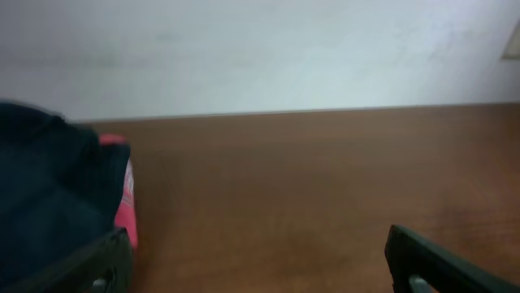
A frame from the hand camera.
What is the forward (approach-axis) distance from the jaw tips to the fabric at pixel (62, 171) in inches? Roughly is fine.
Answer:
5 inches
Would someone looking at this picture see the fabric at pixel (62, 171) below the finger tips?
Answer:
No
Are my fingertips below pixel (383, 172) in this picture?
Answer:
Yes
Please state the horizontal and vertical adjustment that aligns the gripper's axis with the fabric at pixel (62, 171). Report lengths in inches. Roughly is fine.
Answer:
Left 7 inches; down 2 inches
